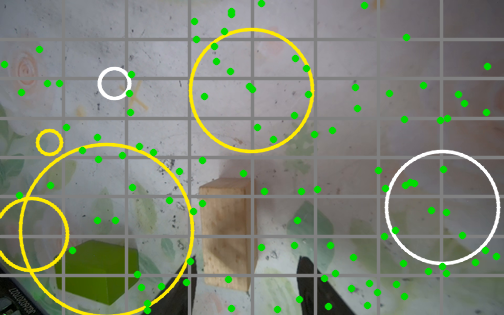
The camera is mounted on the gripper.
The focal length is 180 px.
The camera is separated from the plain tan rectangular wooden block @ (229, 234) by 109 millimetres.
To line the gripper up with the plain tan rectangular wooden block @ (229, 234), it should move 10 millimetres to the left and 4 millimetres up.
